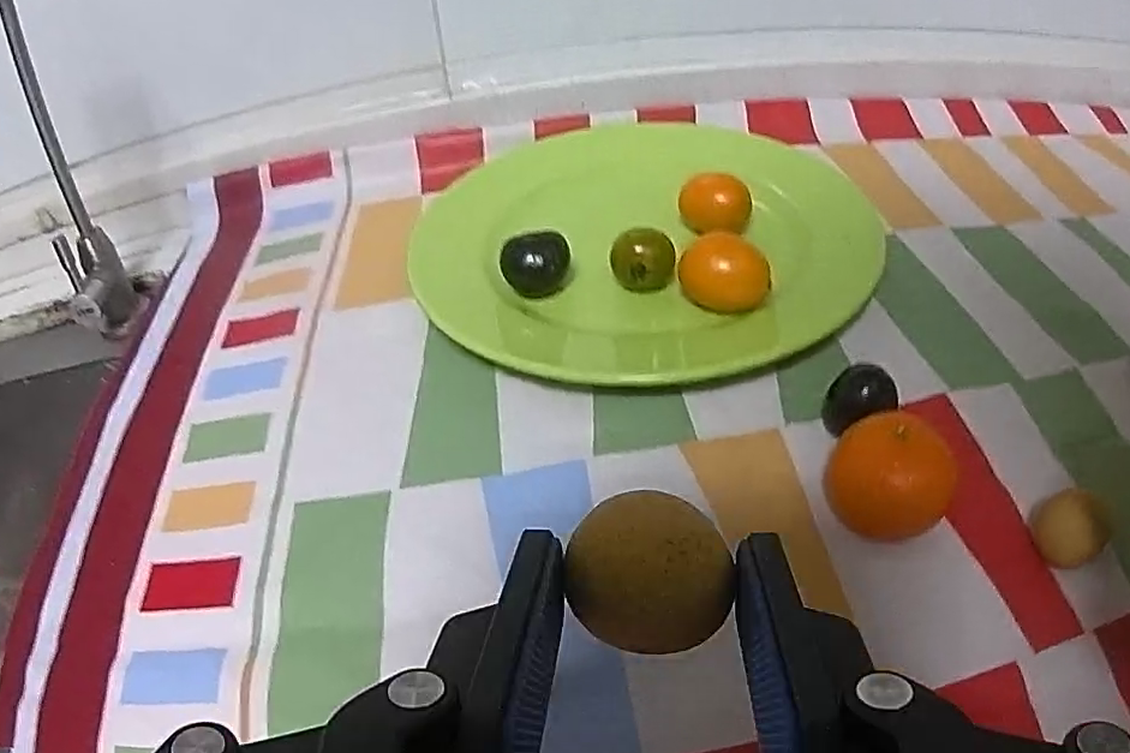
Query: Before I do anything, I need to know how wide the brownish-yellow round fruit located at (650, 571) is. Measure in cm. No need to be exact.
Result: 3 cm
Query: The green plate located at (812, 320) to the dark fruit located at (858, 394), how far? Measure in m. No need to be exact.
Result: 0.05 m
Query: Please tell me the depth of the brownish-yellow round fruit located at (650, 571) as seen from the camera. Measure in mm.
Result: 110 mm
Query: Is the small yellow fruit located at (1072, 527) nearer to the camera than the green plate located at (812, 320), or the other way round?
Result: The small yellow fruit
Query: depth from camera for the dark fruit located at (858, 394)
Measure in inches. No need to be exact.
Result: 10 in
